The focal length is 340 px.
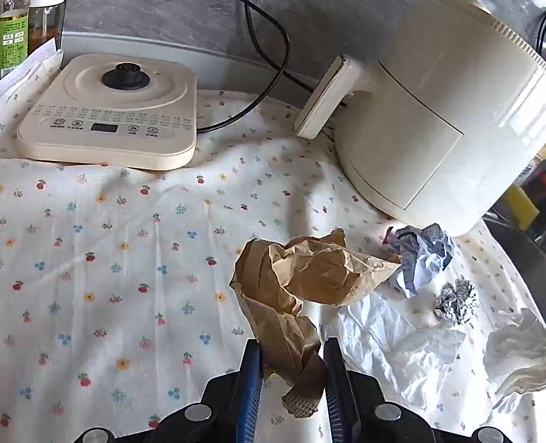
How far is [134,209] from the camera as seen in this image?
9.77 inches

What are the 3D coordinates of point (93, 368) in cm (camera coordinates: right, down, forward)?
(-10.2, 7.9, 15.9)

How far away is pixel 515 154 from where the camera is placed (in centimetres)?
30.1

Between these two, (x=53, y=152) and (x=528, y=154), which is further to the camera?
(x=528, y=154)

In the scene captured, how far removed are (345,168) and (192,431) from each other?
14.11 inches

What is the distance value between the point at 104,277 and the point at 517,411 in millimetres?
390

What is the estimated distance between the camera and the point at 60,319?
0.170m

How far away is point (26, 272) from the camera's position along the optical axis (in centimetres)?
18.0

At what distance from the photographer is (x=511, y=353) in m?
0.162

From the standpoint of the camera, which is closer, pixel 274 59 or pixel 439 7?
pixel 439 7

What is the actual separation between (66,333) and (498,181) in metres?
0.431

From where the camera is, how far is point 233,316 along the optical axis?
0.714 feet

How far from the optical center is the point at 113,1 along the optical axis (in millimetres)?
339

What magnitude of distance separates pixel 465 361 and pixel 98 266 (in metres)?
0.319

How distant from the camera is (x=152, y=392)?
0.535 ft

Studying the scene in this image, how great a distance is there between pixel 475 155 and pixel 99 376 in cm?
36.9

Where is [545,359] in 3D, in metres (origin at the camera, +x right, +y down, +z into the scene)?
(0.169, 0.080, 0.147)

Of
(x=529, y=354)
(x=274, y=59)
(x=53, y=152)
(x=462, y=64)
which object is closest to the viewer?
(x=529, y=354)

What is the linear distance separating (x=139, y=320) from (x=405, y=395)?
18.9cm

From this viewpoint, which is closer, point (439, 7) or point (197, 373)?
point (197, 373)

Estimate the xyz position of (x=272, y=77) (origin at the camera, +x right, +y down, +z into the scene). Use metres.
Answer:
(-0.003, -0.208, 0.460)

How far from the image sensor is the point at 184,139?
294mm

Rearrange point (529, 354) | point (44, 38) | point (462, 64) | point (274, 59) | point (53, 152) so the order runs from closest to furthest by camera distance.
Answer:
point (529, 354) < point (53, 152) < point (462, 64) < point (44, 38) < point (274, 59)
